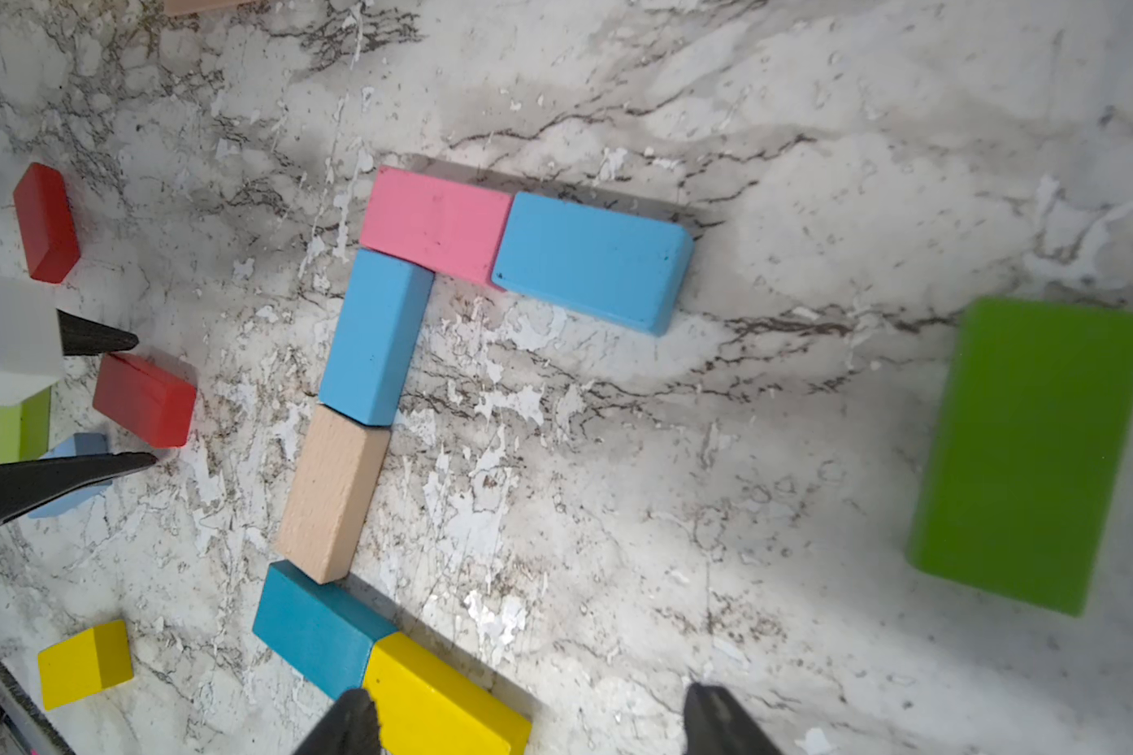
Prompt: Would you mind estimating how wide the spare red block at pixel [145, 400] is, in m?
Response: 0.036 m

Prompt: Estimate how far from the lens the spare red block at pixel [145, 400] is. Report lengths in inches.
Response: 10.4 in

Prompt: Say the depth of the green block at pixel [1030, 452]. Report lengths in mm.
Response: 118 mm

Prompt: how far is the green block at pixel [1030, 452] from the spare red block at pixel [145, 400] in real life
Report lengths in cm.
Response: 32.7 cm

